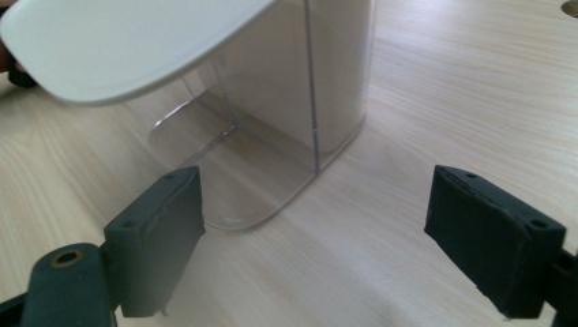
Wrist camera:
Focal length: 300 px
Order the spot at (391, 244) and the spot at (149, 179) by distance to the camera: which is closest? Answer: The spot at (391, 244)
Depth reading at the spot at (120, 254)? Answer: About 6.3 centimetres
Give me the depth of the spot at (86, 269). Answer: About 5.7 centimetres
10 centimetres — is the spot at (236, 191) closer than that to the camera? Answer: No
